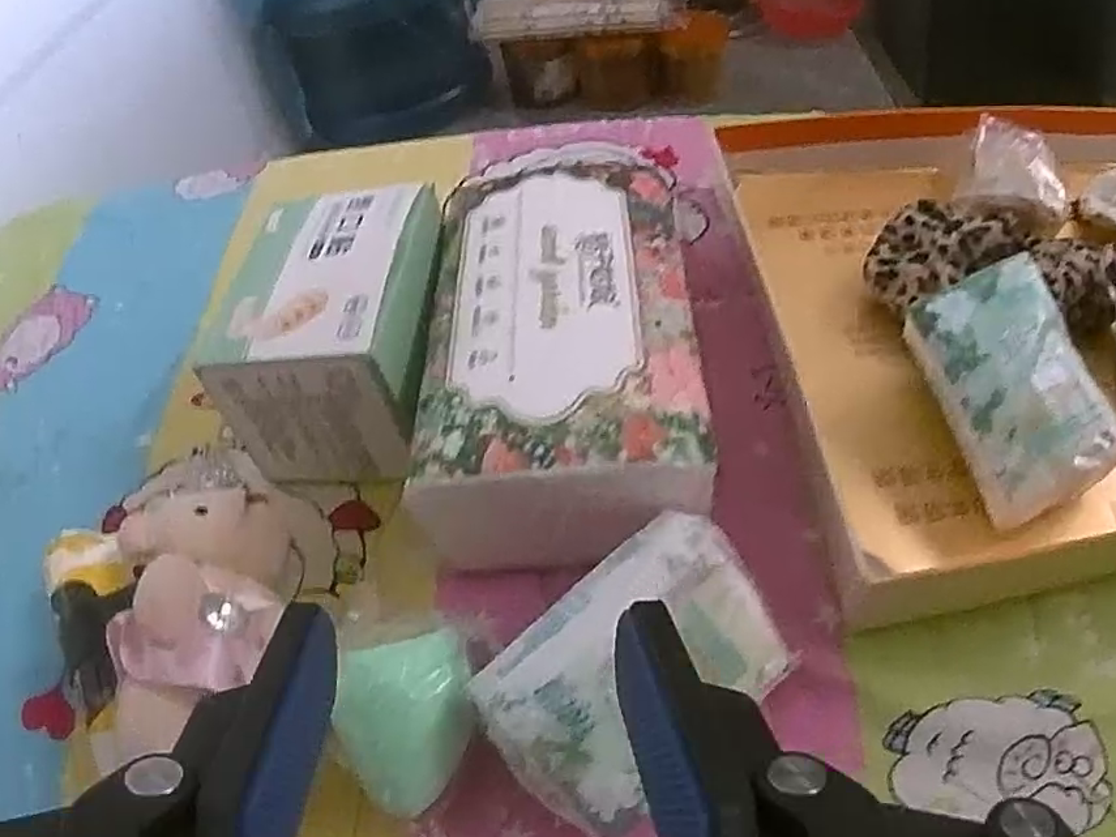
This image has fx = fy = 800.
[request] Do you know how wide the floral tissue box at [567, 425] is? Report lengths in centimetres. No need to be exact. Use a full sentence.
[reply] The floral tissue box at [567, 425] measures 8 centimetres across.
[request] Give the depth of the mint green sponge relative to the camera. Report lengths in centimetres. No need to be exact. Use a full sentence.
[reply] The camera sees the mint green sponge at a depth of 19 centimetres.
[request] What's the z-distance of the floral tissue box at [567, 425] from the camera? Report lengths in centimetres. No need to be exact. Use a full sentence.
[reply] The camera sees the floral tissue box at [567, 425] at a depth of 21 centimetres.
